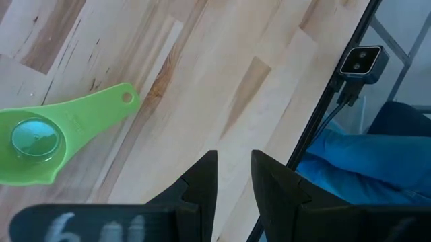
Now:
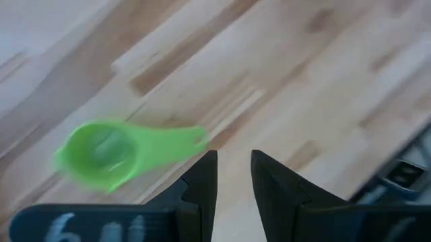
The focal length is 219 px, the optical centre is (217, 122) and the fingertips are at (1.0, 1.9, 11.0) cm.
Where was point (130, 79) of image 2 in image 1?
[20, 59]
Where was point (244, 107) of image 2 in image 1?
[172, 41]
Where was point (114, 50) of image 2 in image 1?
out of view
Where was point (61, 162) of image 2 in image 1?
out of view
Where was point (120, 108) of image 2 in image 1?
[27, 93]
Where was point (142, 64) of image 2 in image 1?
[27, 37]
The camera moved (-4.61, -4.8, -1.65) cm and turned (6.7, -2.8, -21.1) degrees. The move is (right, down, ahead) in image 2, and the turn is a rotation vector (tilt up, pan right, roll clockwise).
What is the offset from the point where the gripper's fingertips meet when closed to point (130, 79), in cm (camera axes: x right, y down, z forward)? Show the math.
In image 1: (20, 59)
Lens distortion: small
Corrected for the turn = (20, 59) rotated by (-6.7, 2.8, 21.1) degrees = (74, 28)
Parallax in x = 74 − 130 = -56 px
Pixels from centre = 74 − 217 = -143 px
Depth = (focal length × move right − pixels from centre × move ahead) ÷ parallax = (219 × (-4.61) − (-143) × (-1.65)) ÷ (-56) = (-1009.59 − 235.95) ÷ (-56) = -1245.54 ÷ (-56) = 22.2 cm
Right of the camera = (x − centre x) × depth ÷ focal length = (130 − 217) × 22.2 ÷ 219 = -8.8 cm
Down from the camera = (y − centre y) × depth ÷ focal length = (79 − 122) × 22.2 ÷ 219 = -4.4 cm
From the fingertips = (right, down, depth) − fingertips = (-8.8, -4.4, 22.2) − (1.0, 1.9, 11.0) = (-9.8, -6.3, 11.2) cm
If I closed now, would that point be between the fingertips? no
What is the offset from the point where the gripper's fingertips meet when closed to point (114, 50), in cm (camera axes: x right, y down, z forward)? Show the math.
In image 1: out of view, so can't triangulate
Depth by eye ≈ 21.7 cm
Right of the camera ≈ -10.2 cm
Down from the camera ≈ -7.3 cm
From the fingertips = (right, down, depth) − fingertips = (-10.2, -7.3, 21.7) − (1.0, 1.9, 11.0) = (-11.2, -9.2, 10.7) cm
If I closed now, would that point be between the fingertips? no
